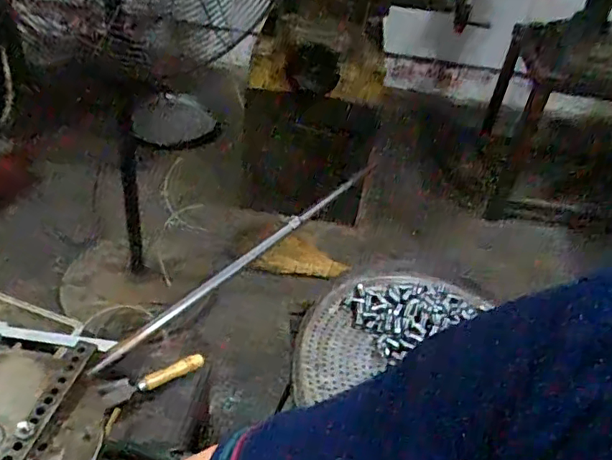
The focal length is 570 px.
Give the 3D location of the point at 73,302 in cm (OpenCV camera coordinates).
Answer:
(-71.6, 22.3, 176.4)

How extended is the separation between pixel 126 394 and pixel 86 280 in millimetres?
1290

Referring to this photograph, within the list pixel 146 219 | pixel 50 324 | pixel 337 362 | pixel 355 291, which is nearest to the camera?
pixel 50 324

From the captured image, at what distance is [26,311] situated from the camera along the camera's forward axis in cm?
72.2

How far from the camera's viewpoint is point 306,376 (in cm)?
81.5

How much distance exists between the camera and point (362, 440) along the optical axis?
0.268 m

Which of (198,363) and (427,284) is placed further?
(427,284)

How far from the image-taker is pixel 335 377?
82.4 centimetres

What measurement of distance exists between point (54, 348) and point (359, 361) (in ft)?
1.372

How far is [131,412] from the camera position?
68.1 cm

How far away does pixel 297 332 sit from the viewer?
87.7cm

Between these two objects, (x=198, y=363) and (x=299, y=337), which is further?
(x=299, y=337)

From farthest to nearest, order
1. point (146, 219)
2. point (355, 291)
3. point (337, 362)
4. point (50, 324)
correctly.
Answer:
point (146, 219) > point (355, 291) > point (337, 362) > point (50, 324)

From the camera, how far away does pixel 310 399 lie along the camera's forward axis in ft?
2.621

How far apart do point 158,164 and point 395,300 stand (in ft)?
2.942

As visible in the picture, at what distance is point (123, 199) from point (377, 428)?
1.547 m

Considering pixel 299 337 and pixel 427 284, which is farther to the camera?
pixel 427 284

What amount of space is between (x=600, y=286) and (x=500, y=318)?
43 millimetres

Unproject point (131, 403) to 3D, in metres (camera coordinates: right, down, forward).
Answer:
(-0.208, 0.207, 0.683)

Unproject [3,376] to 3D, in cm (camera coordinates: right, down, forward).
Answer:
(-28.4, 13.7, 53.7)

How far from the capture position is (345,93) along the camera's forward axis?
69.8 centimetres

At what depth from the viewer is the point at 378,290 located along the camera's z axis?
3.075ft

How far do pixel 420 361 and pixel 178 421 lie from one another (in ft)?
1.687
